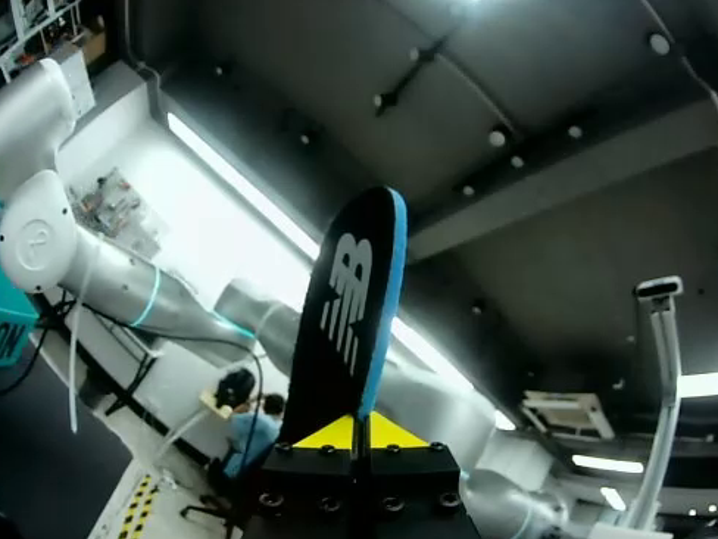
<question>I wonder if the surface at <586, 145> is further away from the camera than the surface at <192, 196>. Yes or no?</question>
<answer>No</answer>
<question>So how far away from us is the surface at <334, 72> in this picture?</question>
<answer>2.33 metres</answer>
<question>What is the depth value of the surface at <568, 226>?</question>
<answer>2.12 metres</answer>
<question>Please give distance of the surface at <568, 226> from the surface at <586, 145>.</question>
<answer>1.00 metres</answer>
